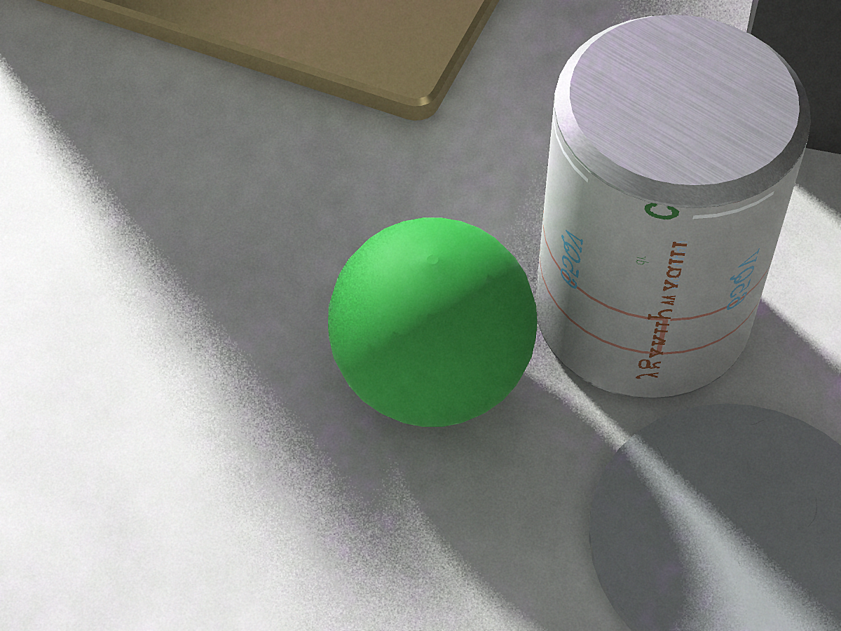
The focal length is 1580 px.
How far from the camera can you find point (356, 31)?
60.6 cm

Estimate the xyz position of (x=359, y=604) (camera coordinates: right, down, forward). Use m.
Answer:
(-0.019, 0.089, 0.484)

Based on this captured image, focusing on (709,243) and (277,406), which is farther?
(277,406)

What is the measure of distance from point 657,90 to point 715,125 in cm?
2.0

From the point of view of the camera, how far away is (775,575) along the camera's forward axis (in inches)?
19.05

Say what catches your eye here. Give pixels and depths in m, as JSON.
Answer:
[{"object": "can", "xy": [665, 201], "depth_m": 0.437}]

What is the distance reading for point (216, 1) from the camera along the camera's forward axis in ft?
2.019

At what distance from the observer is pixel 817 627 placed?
0.474m

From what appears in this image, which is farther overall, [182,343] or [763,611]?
[182,343]

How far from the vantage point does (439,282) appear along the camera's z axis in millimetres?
471

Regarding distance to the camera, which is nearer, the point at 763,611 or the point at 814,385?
the point at 763,611

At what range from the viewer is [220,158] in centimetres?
58.5

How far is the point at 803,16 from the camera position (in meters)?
0.536

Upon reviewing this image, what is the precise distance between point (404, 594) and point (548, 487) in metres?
0.059

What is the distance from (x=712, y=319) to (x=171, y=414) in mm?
179

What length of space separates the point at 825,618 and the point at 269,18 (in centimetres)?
30.5

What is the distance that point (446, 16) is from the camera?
61.0 cm

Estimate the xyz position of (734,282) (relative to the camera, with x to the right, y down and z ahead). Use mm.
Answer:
(94, -10, 475)
